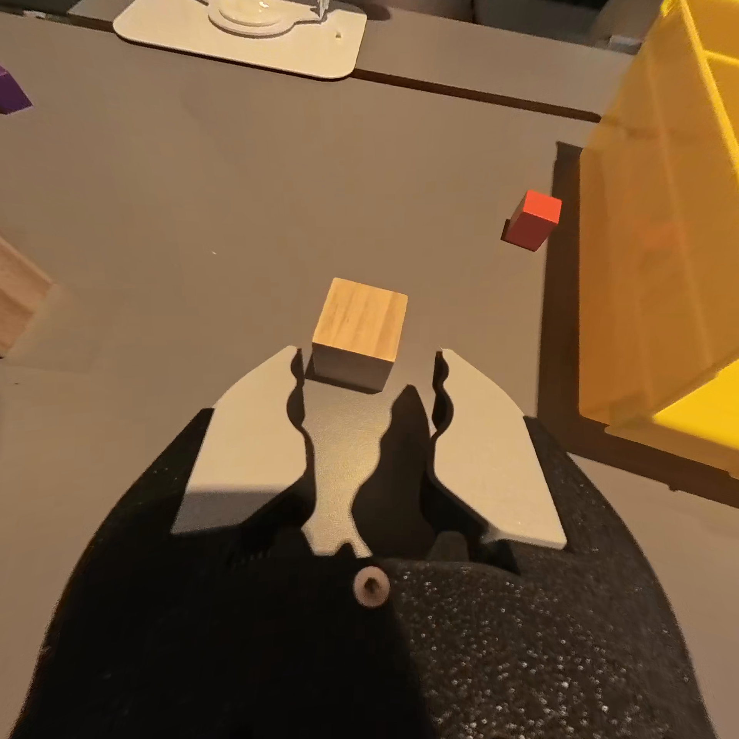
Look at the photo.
(1) How far back from the lens is the surface at (227, 10)?
Solution: Looks like 307 mm.
(2) Verify: the surface at (236, 686) has smaller depth from the camera than the surface at (570, 258). True or false?
Solution: true
(3) Please tell me the depth of the surface at (196, 328) as seen from the camera.
Solution: Roughly 178 mm from the viewpoint.
(4) what depth is the surface at (346, 317) at
Solution: Approximately 146 mm.
(5) Depth estimate for the surface at (82, 440), please.
Solution: About 147 mm.
(6) Find the distance between the surface at (421, 214) and the camera.
Solution: It's roughly 236 mm from the lens.
